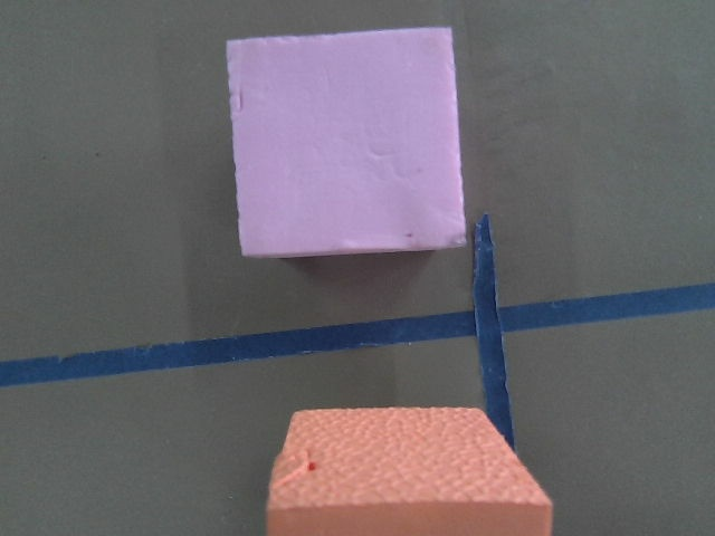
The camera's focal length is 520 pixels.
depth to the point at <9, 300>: 7.9 inches
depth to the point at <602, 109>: 7.9 inches
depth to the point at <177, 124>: 7.9 inches
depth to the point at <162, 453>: 7.9 inches
